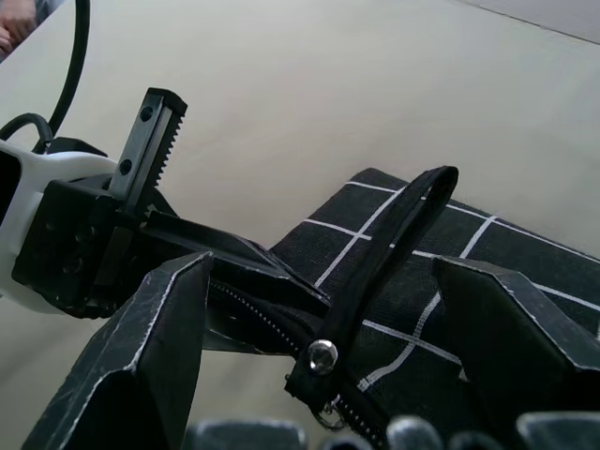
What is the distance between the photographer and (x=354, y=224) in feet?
0.600

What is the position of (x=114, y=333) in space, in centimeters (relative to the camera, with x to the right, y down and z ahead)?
(-3.1, 1.9, 6.3)

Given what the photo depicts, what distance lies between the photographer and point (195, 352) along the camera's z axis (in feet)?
0.273

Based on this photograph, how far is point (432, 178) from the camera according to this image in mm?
127

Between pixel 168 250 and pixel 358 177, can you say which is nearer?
pixel 168 250

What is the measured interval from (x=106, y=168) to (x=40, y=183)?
2.5 cm

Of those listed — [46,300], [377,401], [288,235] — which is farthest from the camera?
[288,235]

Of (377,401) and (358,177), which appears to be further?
(358,177)

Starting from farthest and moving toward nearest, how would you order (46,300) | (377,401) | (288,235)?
(288,235) → (46,300) → (377,401)

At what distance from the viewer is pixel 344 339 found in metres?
0.093

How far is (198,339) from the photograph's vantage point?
8.7 centimetres

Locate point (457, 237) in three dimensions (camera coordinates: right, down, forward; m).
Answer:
(0.069, 0.006, 0.156)

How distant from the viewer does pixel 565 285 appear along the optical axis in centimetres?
13.6

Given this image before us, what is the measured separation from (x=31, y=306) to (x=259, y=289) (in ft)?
0.265

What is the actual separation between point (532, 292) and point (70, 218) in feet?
0.429

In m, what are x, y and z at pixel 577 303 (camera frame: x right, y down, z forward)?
(0.102, 0.028, 0.132)

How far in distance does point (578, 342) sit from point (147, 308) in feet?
0.242

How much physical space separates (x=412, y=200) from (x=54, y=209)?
0.382ft

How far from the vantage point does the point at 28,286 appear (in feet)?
0.394

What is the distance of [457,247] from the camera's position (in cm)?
15.4

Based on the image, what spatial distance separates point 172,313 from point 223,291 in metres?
0.044

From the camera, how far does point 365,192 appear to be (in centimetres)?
19.2

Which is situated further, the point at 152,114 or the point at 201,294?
the point at 152,114
